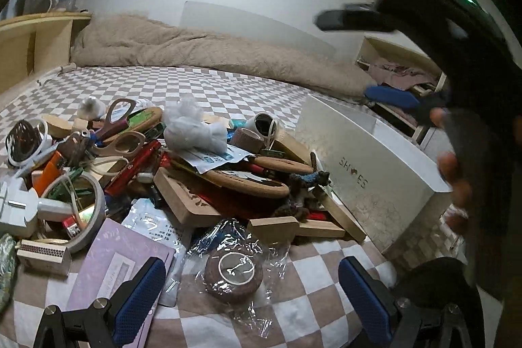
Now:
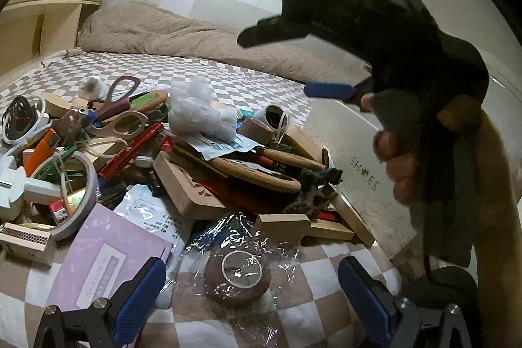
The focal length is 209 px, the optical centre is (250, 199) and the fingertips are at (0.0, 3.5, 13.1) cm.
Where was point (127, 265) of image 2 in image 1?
[136, 270]
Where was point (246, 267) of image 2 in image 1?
[240, 266]
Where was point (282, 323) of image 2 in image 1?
[276, 315]
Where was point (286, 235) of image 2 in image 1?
[276, 236]
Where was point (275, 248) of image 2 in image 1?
[265, 248]
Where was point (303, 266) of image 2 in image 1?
[295, 264]
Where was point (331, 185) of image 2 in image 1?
[321, 186]
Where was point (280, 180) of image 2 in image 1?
[268, 187]
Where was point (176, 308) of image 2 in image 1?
[181, 305]
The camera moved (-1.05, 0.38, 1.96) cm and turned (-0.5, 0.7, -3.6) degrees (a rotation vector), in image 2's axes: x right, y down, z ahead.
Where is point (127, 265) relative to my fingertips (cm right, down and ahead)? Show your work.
Match in image 1: (136, 270)
Lens distortion: too large to triangulate
Depth ~ 11.4 cm
Right of the camera ~ -8.0 cm
Down from the camera ~ 4.3 cm
From the fingertips = (right, down, depth) - fingertips = (-8.0, 4.3, 11.4) - (0.0, 3.5, 13.1) = (-8.0, 0.8, -1.7) cm
Between the fingers? no
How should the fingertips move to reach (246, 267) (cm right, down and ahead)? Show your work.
Match in image 1: (240, 266)
Lens distortion: small
Without the rotation = (240, 266) rotated by (0.5, -0.7, 3.6) degrees = (233, 263)
Parallax in x = 233 - 246 = -13 px
Pixels from centre = 233 - 250 = -17 px
Depth = (focal length * move right - pixels from centre * move ahead) / parallax = (209 * (-1.05) - (-17) * 1.96) / (-13) = (-219.45 - (-33.32)) / (-13) = -186.13 / (-13) = 14.3 cm
Right of the camera = (x - centre x) * depth / focal length = (246 - 250) * 14.3 / 209 = -0.3 cm
Down from the camera = (y - centre y) * depth / focal length = (267 - 199) * 14.3 / 209 = 4.7 cm
From the fingertips = (right, down, depth) - fingertips = (-0.3, 4.7, 14.3) - (0.0, 3.5, 13.1) = (-0.3, 1.2, 1.2) cm
Between the fingers? maybe
